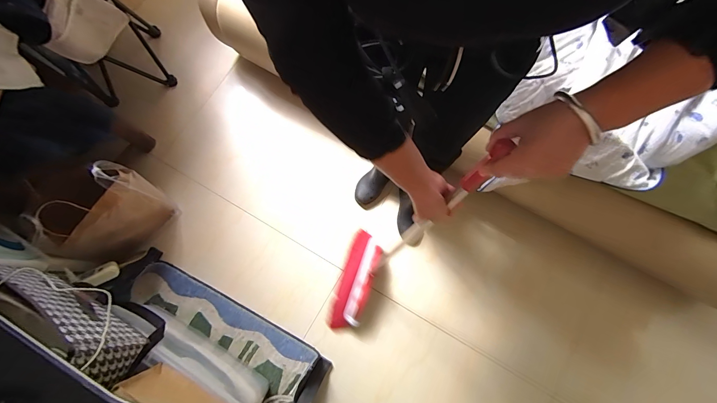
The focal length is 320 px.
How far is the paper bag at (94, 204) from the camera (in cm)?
97.0
